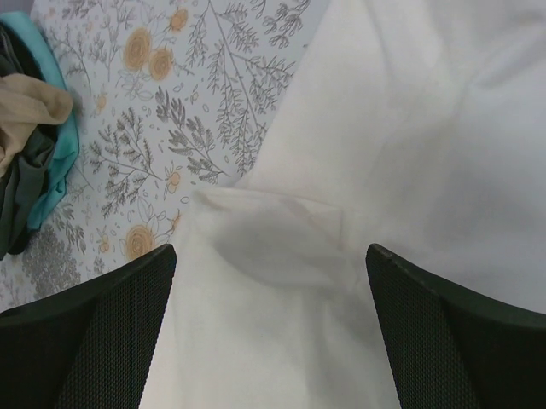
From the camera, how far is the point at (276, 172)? 220 millimeters
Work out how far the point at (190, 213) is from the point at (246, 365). 113 millimeters
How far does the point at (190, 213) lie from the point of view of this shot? 249 millimeters
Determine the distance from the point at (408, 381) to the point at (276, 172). 146 millimeters
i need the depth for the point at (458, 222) 164 millimeters
